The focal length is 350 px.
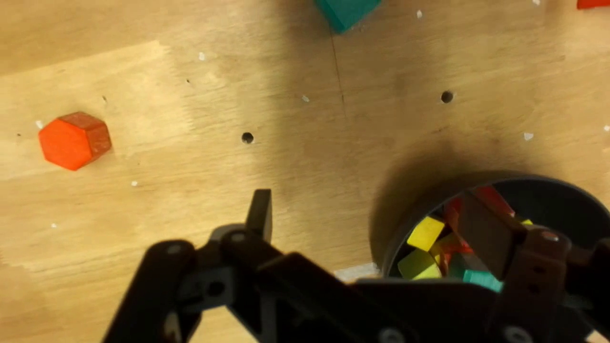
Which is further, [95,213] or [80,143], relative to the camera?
[95,213]

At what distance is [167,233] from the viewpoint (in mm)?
306

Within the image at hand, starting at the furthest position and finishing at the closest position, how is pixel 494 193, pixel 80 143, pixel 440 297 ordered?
pixel 494 193, pixel 80 143, pixel 440 297

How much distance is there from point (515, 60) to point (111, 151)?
1.052 feet

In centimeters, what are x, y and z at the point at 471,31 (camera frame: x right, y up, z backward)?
(12.0, 10.4, -25.6)

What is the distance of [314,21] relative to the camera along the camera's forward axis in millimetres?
253

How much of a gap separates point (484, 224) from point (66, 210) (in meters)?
0.318

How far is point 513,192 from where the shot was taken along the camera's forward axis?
28.0 cm

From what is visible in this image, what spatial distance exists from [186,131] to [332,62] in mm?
126

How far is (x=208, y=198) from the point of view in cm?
29.6

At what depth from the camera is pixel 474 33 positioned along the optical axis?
256 millimetres

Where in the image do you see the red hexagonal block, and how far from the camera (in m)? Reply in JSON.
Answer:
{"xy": [69, 142], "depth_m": 0.248}

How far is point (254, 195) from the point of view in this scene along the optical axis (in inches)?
5.69

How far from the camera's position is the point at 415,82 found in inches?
10.52

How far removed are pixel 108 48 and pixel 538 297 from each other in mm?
291

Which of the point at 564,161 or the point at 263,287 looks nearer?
the point at 263,287

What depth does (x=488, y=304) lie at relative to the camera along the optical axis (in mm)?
85

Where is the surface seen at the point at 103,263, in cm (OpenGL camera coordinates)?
(-18.3, -8.1, -31.4)
